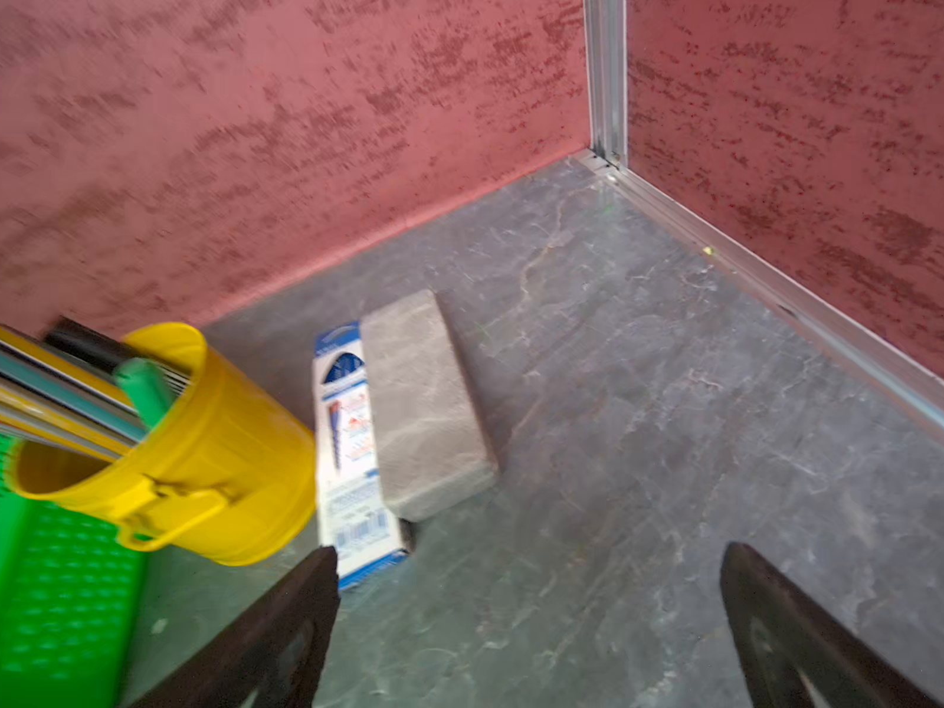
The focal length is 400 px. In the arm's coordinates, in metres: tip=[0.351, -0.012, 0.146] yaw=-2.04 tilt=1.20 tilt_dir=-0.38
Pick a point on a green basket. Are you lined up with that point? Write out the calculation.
Green basket: at (52, 591)
Going straight down, the gripper lands at: (586, 652)
Gap right in the picture ~ -0.259 m
Gap up in the picture ~ 0.019 m
Picture right, in the arm's axes = (cos(yaw), sin(yaw)) = (cos(-2.04), sin(-2.04)) = (-0.452, -0.892)
Picture up, in the arm's axes = (-sin(yaw), cos(yaw)) = (0.892, -0.452)
Move = gap right * picture right + gap up * picture up = -0.259 * (-0.452, -0.892) + 0.019 * (0.892, -0.452) = (0.134, 0.222) m
Target = tip + move = (0.351, -0.012) + (0.134, 0.222) = (0.485, 0.210) m
Length of the move = sqrt(0.134**2 + 0.222**2) = 0.259 m
Lined up (within 0.02 m)? 0.259 >= 0.02, so no
